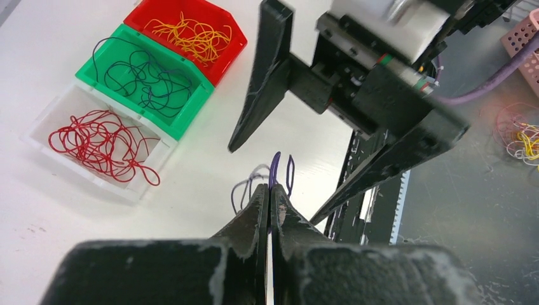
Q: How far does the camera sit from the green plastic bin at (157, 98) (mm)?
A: Estimated at 512 millimetres.
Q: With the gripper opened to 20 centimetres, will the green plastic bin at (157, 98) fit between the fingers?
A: yes
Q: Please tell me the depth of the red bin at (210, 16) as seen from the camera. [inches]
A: Roughly 20.1 inches from the viewpoint.
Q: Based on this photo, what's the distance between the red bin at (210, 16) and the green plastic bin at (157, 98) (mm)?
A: Estimated: 182 millimetres.
